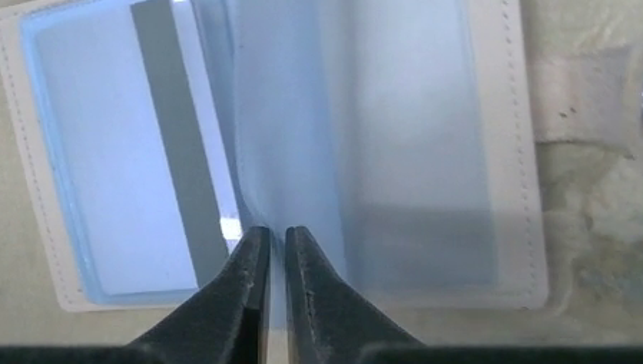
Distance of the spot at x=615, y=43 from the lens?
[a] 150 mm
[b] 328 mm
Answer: a
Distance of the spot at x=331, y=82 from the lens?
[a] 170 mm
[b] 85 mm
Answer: a
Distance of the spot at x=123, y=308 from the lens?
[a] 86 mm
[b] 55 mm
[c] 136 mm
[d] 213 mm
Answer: d
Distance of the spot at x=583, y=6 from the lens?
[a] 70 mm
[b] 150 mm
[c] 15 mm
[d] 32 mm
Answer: b
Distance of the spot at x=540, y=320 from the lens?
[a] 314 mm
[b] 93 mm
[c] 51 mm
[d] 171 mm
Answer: d
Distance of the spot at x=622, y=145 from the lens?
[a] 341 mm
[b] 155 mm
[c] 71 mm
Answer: b
